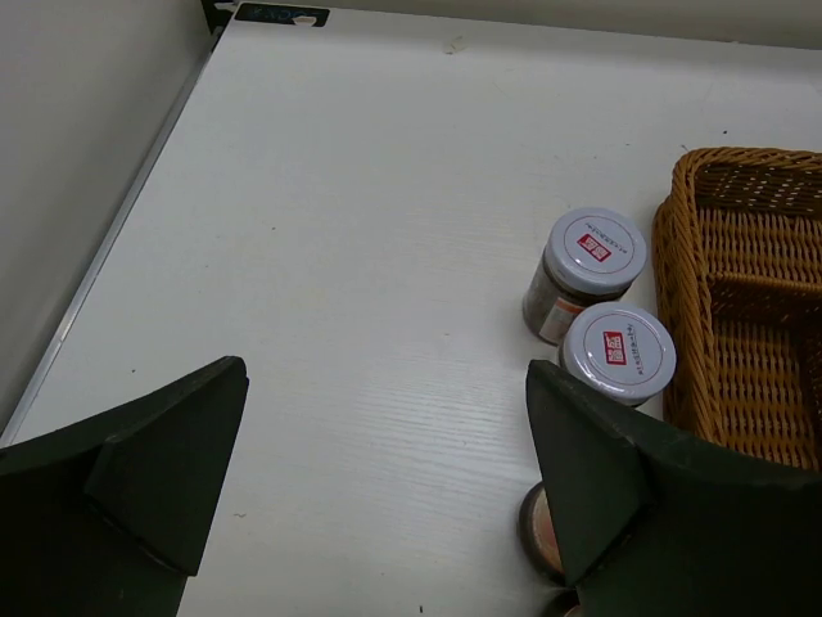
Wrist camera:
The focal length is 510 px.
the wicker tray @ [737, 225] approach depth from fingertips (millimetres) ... 250
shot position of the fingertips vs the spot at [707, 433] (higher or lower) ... higher
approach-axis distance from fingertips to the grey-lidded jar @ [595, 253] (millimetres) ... 148
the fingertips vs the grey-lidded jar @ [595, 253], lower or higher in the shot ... lower
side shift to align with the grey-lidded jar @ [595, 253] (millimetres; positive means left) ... -126
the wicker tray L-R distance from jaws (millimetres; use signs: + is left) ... -293
